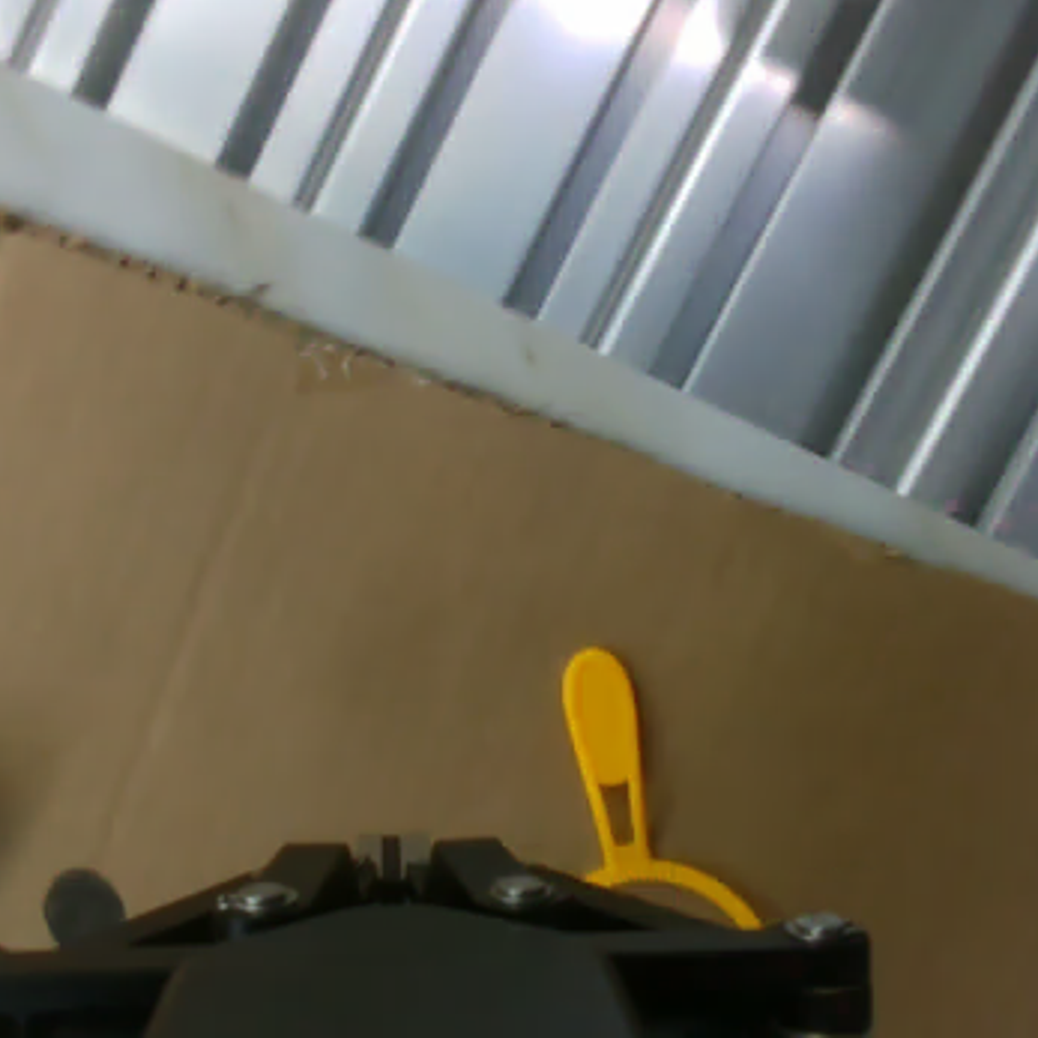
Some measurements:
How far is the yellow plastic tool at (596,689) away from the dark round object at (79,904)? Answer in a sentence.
Going straight from the yellow plastic tool at (596,689) to the dark round object at (79,904) covers 0.141 m.
